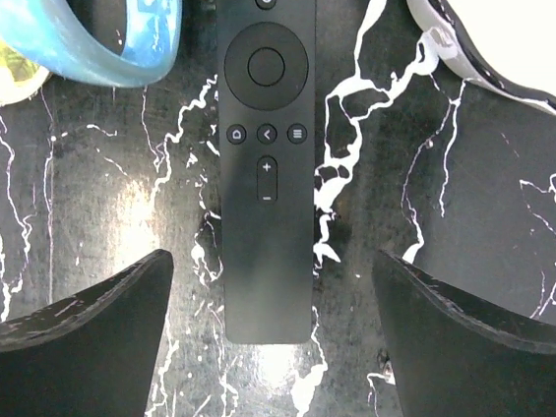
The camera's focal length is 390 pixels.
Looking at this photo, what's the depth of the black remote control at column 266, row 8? about 14.0cm
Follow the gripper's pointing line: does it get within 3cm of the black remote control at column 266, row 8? no
